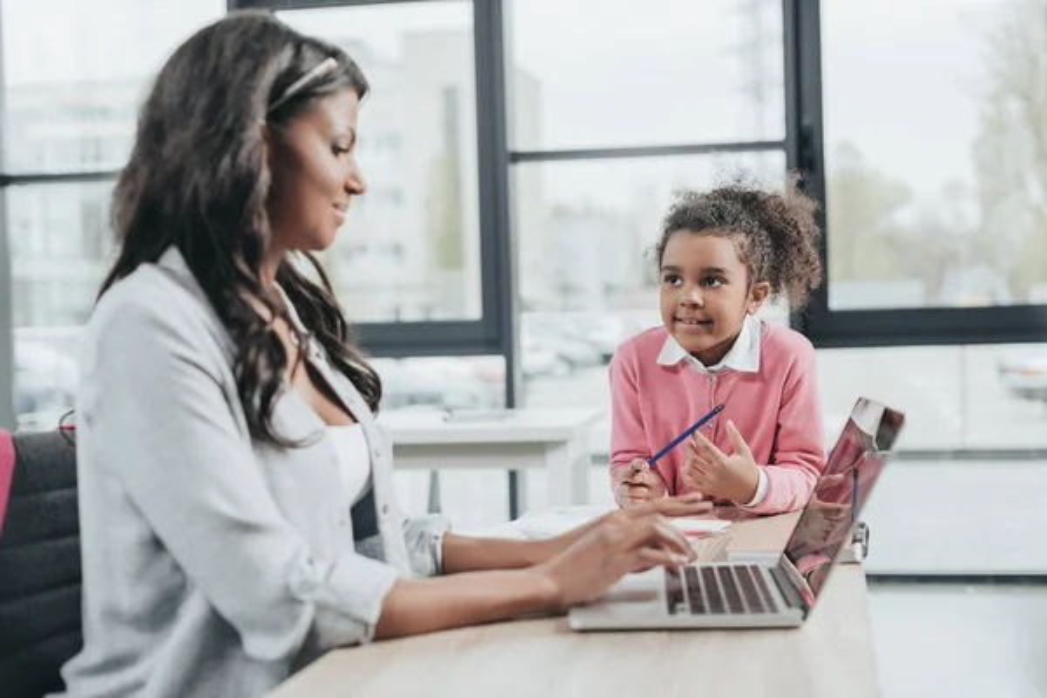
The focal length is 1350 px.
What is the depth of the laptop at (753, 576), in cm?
132.2
